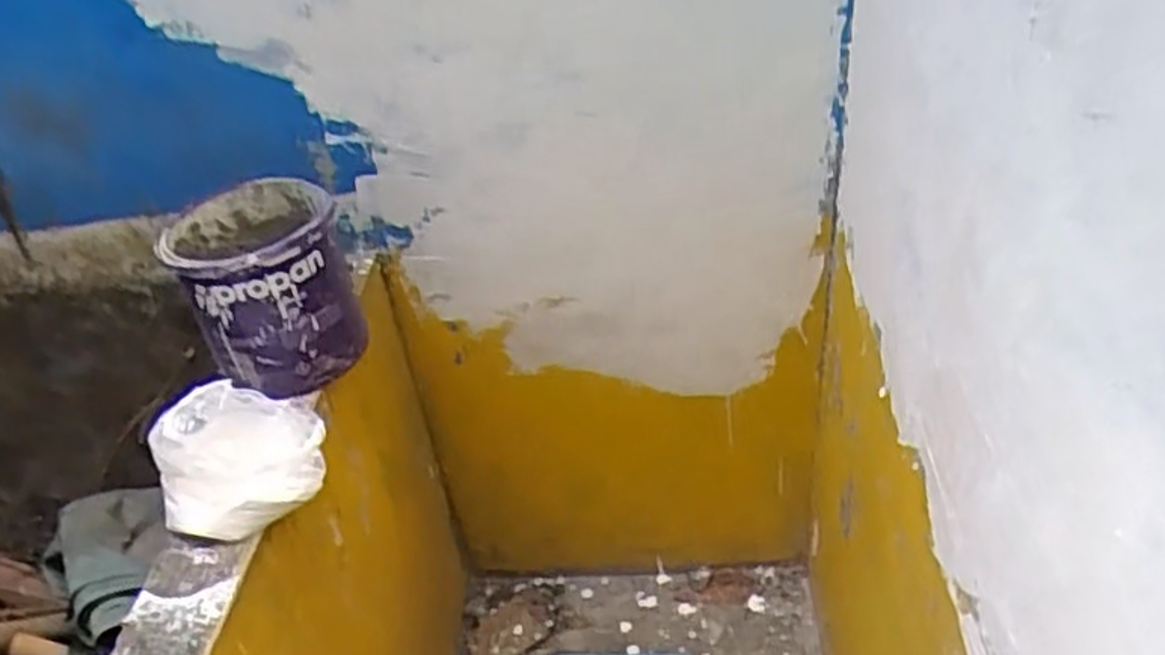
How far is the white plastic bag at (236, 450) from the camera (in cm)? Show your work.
Edge pixels: (147, 439), (325, 439)
True span ≈ 17.3 cm
Span in the image = 325 - 147 = 178 px
Focal length ≈ 900 px
Distance from the camera = focal length * true span / span in the image = 900 * 17.3 / 178 = 87.5 cm
